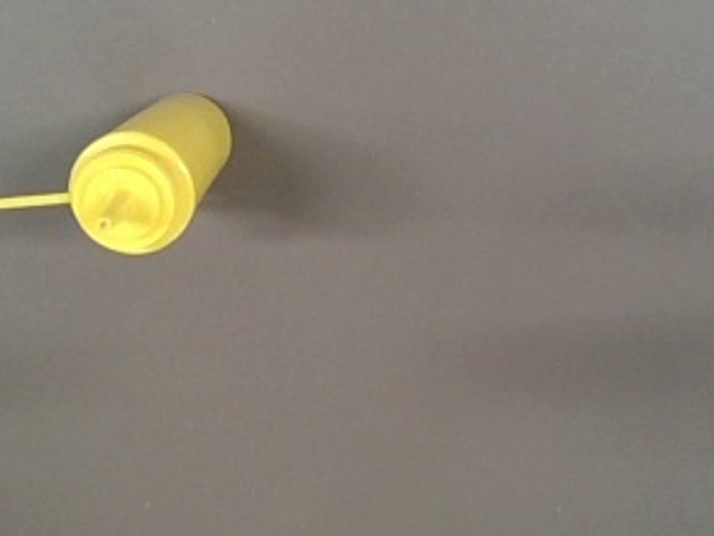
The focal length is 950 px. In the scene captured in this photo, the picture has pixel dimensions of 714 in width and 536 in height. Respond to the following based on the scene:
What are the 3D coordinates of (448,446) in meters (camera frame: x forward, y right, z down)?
(0.542, 0.052, 0.101)

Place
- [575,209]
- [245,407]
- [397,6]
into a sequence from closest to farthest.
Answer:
[397,6] < [575,209] < [245,407]

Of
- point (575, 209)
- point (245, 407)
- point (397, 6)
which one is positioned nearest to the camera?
point (397, 6)

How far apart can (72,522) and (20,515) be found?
30 millimetres

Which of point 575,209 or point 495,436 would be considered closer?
point 575,209

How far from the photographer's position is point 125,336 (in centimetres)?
52.3

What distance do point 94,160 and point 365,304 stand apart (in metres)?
0.206

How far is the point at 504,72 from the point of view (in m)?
0.481

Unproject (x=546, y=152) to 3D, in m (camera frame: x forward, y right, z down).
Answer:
(0.493, 0.099, -0.060)

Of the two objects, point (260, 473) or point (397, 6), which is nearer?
point (397, 6)

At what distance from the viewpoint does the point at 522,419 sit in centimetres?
53.7

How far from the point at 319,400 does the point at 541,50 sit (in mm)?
224

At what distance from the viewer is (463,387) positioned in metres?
0.531

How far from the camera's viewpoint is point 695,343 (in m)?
0.525

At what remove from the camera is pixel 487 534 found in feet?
1.833

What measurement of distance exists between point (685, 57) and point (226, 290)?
270 mm

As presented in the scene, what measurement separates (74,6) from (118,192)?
0.562 feet

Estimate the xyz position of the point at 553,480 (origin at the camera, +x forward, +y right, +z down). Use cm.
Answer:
(54.9, 11.4, 12.3)

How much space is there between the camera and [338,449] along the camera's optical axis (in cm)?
54.3

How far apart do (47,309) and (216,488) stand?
0.140 meters

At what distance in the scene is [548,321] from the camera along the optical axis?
0.520 m

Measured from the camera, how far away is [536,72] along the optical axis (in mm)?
481

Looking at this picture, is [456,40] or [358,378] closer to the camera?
[456,40]
